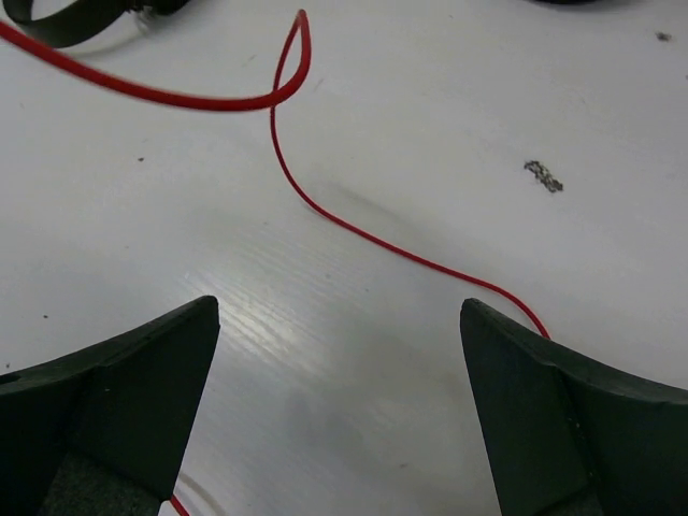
pixel (33, 126) depth from viewpoint = 316 mm
pixel (505, 253) camera depth = 248 mm
depth to pixel (503, 53) = 320 mm
